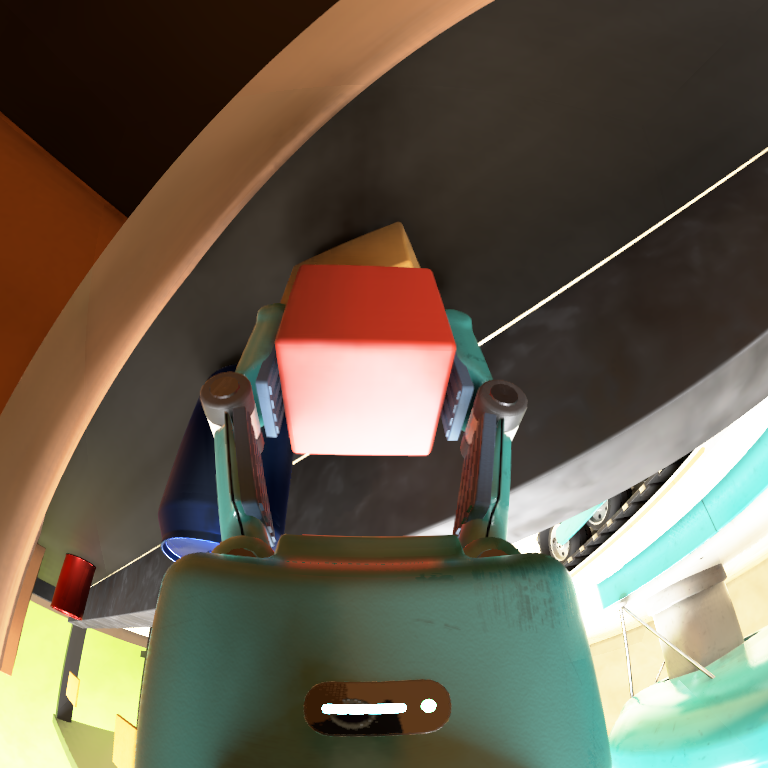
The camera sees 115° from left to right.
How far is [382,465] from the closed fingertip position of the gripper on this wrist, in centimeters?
10.9

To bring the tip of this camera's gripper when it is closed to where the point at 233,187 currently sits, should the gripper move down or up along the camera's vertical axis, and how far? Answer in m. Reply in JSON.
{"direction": "up", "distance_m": 0.018}

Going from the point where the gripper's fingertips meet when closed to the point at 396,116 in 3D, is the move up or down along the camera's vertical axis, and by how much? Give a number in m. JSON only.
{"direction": "up", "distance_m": 0.106}

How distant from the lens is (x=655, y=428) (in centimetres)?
13.4

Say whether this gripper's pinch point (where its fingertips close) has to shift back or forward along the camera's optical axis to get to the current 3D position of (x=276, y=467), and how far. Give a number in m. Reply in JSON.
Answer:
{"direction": "forward", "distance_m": 0.048}

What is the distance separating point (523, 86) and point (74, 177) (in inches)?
9.04

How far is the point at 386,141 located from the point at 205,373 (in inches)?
7.03

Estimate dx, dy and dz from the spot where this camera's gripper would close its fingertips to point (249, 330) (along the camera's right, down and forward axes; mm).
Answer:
(-72, -20, 77)

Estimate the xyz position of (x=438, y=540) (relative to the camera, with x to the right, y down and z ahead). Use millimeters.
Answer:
(9, 27, 62)

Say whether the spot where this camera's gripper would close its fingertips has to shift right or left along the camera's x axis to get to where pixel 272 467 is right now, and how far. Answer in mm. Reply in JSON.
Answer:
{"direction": "left", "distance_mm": 48}

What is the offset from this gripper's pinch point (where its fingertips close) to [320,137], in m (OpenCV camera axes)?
(-0.021, -0.098, 0.008)

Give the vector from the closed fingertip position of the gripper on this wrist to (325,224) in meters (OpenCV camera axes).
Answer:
(-0.021, -0.066, 0.037)

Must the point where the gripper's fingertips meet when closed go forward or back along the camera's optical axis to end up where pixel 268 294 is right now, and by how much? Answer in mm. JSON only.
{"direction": "forward", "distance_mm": 62}

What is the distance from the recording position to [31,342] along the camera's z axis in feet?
0.308

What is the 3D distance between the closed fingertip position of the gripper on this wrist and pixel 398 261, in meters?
0.038

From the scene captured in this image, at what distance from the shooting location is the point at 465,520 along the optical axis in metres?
0.084

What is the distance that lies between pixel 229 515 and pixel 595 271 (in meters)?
0.214

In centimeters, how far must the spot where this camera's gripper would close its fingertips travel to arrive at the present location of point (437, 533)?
10.3

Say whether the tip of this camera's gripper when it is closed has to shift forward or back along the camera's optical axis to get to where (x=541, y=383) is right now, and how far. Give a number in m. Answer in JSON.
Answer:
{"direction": "forward", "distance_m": 0.042}

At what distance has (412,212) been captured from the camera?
0.561ft
